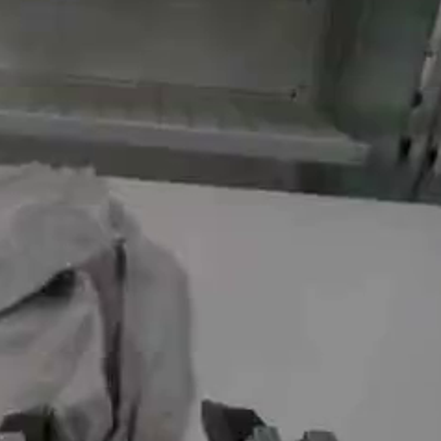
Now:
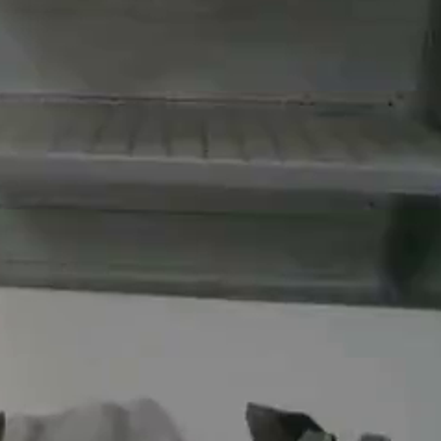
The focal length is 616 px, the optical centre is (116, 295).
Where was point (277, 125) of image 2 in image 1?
[191, 102]
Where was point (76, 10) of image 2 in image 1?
out of view
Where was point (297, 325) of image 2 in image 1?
[138, 186]
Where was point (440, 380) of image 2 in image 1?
[217, 211]
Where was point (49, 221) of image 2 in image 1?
out of view
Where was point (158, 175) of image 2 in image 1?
[84, 132]
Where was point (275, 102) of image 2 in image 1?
[196, 87]
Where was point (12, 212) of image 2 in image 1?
out of view
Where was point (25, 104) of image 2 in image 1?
out of view
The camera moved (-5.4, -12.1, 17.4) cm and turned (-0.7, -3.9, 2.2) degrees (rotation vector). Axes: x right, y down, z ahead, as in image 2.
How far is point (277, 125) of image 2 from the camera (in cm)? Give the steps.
Same point in image 1: (191, 102)
Lens distortion: small
Corrected for the turn = (191, 102) rotated by (0.7, 3.9, -2.2) degrees = (227, 88)
Shift in x = 227 - 277 = -50 px
Pixels from centre = 227 - 116 = 111 px
Depth = (focal length * move right - pixels from centre * move ahead) / shift = (616 * (-5.4) - 111 * 17.4) / (-50) = (-3326.4 - 1931.4) / (-50) = -5257.8 / (-50) = 105.2 cm
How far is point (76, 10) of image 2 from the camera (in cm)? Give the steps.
Same point in image 1: out of view, so can't triangulate
Depth by eye ~ 115.3 cm
